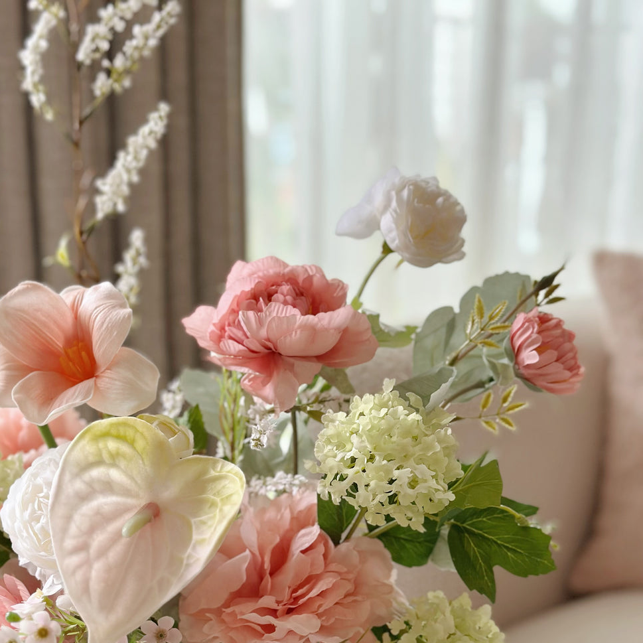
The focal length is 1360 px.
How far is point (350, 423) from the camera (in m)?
0.85
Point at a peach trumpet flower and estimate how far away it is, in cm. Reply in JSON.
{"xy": [66, 353], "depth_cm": 90.1}
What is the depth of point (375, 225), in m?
0.97
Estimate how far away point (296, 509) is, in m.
0.91
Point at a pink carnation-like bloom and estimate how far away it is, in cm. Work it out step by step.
Position in the image: (286, 586)
Edge pixels: (180, 605), (392, 565)
Size in the image = sqrt((392 - 180)^2 + (605 - 565)^2) = 216 px
Actual size ≈ 14.1 cm
Depth = focal length * actual size / size in the image = 1360 * 14.1 / 216 = 88.8 cm
